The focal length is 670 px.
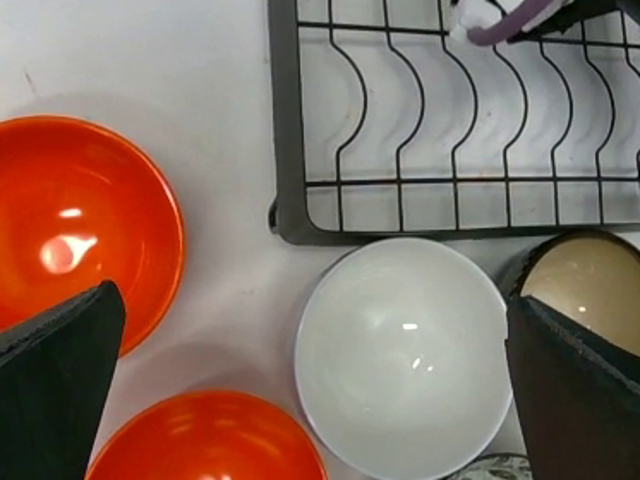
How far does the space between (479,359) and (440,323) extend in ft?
0.101

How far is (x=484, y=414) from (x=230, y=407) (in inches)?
5.13

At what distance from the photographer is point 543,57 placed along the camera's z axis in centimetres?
42.5

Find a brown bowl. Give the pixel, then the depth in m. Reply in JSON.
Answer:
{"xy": [599, 292], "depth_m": 0.408}

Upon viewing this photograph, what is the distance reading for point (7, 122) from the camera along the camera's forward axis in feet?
0.936

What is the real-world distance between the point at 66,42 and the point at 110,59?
0.024 m

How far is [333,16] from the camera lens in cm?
38.4

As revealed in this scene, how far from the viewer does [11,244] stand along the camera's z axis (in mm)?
309

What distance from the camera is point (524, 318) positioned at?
0.135 m

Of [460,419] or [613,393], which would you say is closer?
[613,393]

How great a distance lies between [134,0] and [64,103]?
0.226 feet

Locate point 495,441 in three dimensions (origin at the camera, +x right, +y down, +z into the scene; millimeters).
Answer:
(106, 122, 406)

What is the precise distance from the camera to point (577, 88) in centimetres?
43.0

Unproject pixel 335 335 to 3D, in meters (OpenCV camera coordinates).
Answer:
(0.009, 0.053, 0.379)

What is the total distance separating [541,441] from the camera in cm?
12.2

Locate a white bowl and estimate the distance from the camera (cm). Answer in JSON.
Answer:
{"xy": [402, 357], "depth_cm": 39.1}

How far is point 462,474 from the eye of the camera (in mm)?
374

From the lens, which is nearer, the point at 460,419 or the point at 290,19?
the point at 290,19

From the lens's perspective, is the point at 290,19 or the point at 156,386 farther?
the point at 156,386
